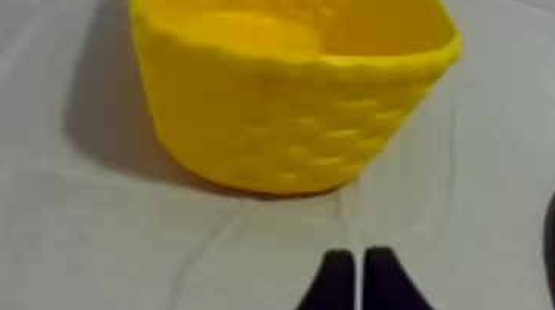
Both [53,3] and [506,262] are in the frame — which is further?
[53,3]

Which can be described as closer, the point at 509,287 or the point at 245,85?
the point at 245,85

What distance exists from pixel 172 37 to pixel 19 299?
0.16m

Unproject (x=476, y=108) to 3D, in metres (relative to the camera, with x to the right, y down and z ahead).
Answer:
(0.173, -0.041, 0.500)

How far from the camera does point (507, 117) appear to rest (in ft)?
1.64

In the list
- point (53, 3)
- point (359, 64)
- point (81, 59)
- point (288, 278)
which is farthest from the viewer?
point (53, 3)

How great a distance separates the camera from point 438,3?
36.9 cm

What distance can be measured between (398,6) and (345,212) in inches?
6.14

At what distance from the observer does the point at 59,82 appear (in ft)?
1.42

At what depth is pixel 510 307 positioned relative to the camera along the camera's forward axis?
1.129 feet

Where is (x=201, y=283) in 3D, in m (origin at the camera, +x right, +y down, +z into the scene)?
(-0.043, 0.071, 0.327)

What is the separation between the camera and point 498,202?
0.42 m

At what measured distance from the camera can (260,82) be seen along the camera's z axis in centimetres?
30.0

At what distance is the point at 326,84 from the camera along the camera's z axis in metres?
0.30

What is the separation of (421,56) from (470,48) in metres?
0.29

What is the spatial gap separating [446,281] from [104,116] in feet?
0.84

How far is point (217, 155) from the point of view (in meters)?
0.35

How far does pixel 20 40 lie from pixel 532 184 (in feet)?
1.42

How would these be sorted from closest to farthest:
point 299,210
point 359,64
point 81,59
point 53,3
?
point 359,64 → point 299,210 → point 81,59 → point 53,3

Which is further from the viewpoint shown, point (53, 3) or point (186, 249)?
point (53, 3)

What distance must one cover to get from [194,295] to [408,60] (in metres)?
0.17

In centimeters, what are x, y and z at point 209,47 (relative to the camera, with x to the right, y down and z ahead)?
(-3.4, -5.3, 28.9)

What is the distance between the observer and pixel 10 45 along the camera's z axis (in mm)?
457
